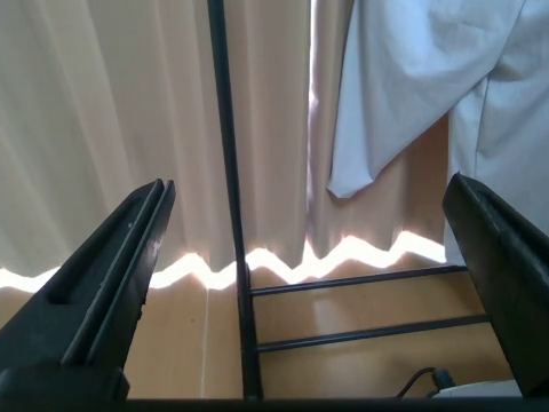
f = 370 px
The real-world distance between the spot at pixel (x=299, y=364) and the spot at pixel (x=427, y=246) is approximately 20.1 inches.
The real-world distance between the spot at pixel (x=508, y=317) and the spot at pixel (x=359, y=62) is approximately 25.9 inches.
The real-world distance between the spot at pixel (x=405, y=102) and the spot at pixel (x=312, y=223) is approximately 16.5 inches.
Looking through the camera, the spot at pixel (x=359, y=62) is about 27.3 inches away.
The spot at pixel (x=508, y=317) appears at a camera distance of 4.7 inches.
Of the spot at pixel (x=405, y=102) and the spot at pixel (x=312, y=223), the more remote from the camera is the spot at pixel (x=312, y=223).
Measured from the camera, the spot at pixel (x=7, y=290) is 39.9 inches away.
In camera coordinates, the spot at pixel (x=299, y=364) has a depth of 32.2 inches.
